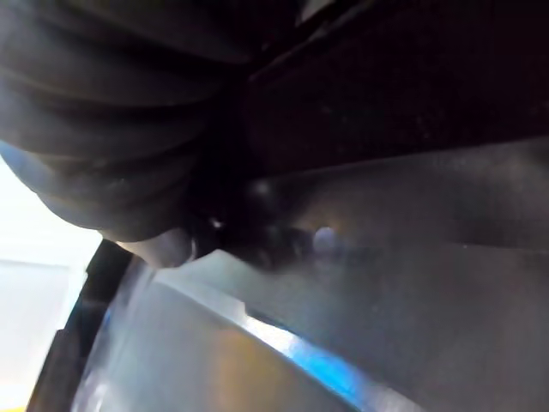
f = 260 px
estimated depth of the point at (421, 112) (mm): 86
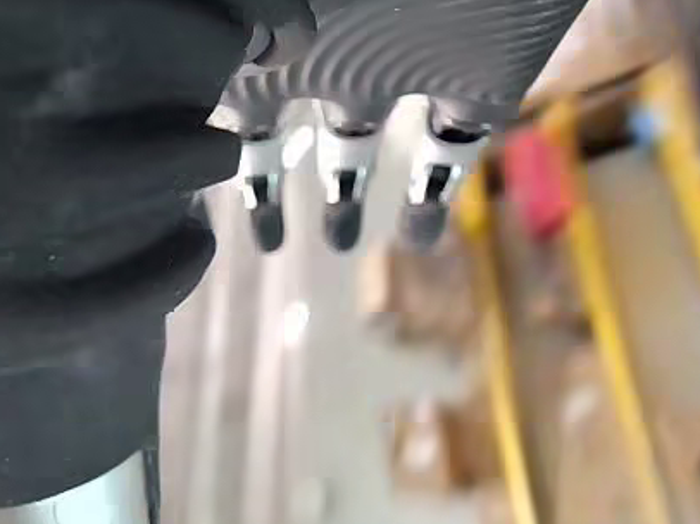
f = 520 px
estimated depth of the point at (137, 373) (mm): 65
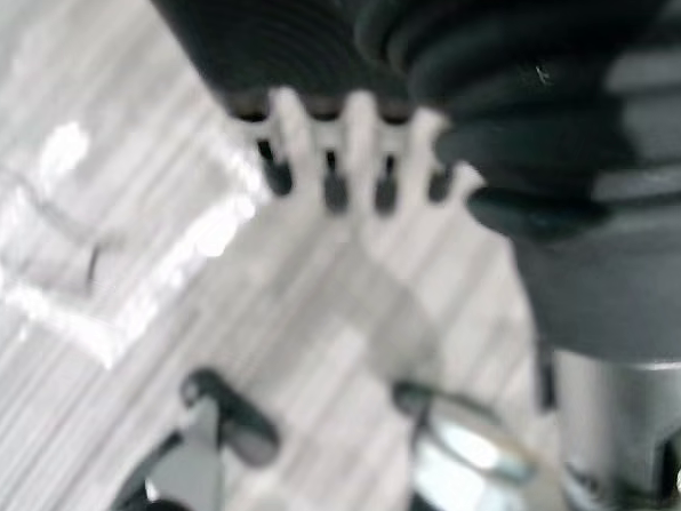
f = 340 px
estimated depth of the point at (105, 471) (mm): 532
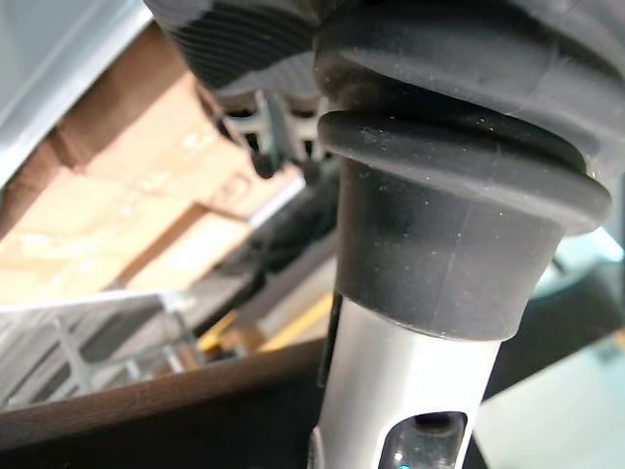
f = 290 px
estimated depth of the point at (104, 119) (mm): 306
